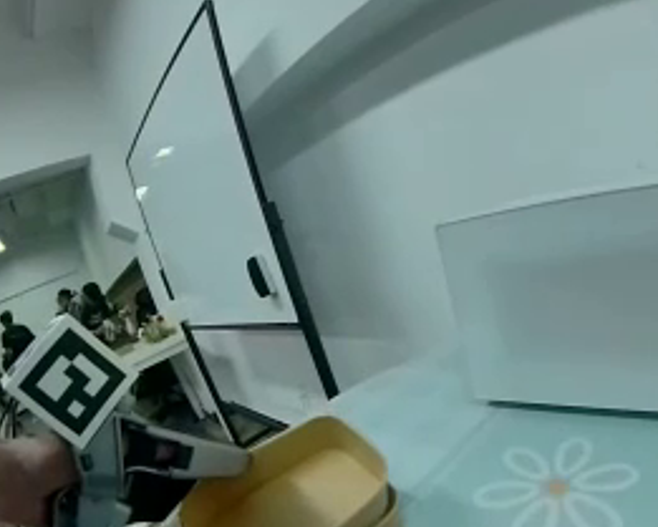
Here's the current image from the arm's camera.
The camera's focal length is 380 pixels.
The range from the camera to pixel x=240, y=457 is 11.6 in.
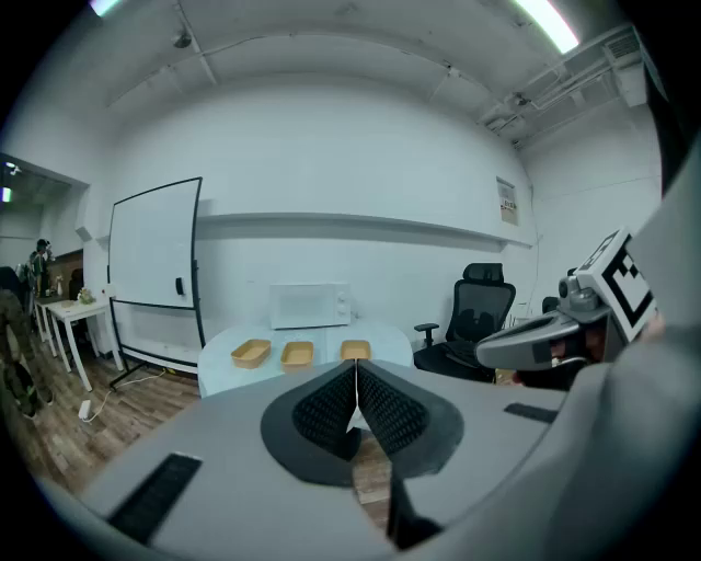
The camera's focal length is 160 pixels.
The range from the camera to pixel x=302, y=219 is 48.3 in.
